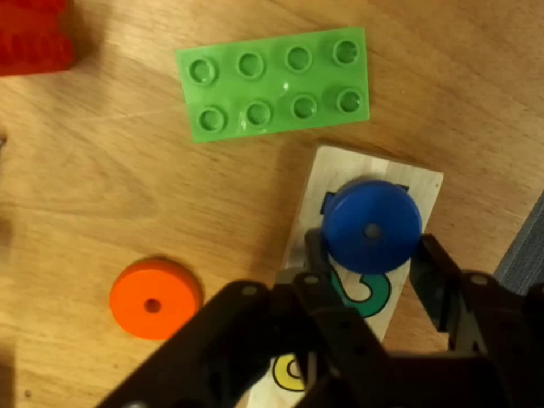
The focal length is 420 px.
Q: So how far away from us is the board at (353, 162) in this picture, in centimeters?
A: Estimated at 16.1cm.
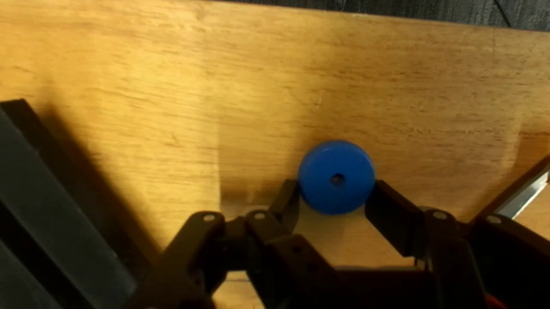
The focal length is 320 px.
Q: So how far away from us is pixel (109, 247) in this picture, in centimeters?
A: Estimated at 14.1cm.
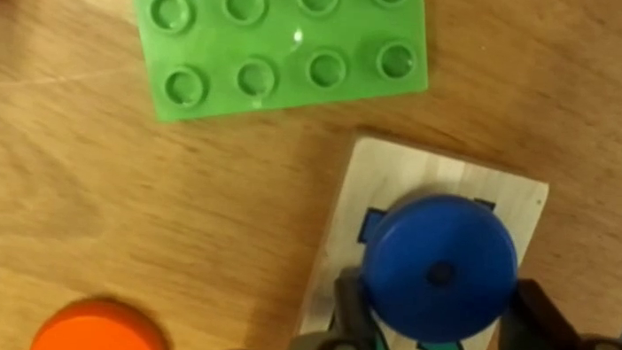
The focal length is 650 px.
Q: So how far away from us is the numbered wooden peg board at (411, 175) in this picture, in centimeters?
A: Estimated at 16.4cm.
